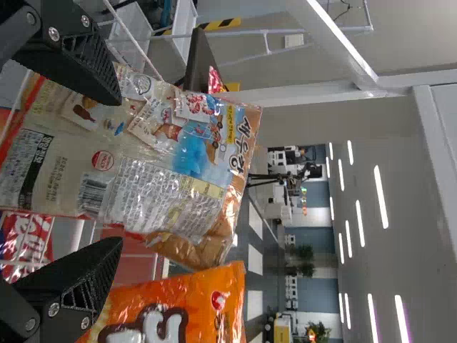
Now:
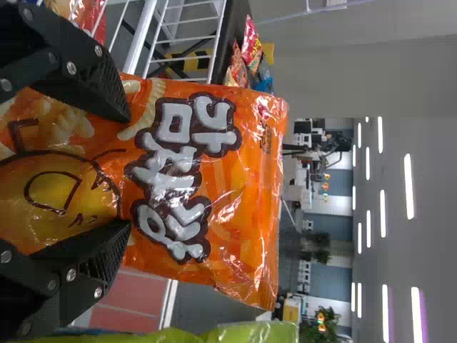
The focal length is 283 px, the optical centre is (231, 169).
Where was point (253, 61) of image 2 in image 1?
hidden
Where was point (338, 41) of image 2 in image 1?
[300, 77]
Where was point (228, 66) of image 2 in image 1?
hidden
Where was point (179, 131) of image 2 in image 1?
out of view
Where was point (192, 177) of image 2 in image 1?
out of view
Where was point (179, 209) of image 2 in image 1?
out of view
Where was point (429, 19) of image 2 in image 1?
[378, 55]
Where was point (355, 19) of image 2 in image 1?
[313, 56]
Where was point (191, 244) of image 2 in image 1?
out of view
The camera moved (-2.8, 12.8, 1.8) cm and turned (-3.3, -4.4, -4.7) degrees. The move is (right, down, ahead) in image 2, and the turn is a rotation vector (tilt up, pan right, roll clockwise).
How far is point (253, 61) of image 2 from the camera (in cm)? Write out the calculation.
In image 1: hidden, so can't triangulate
Estimated depth ≈ 131.0 cm
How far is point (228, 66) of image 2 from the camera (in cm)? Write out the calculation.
In image 1: hidden, so can't triangulate
Estimated depth ≈ 107.6 cm
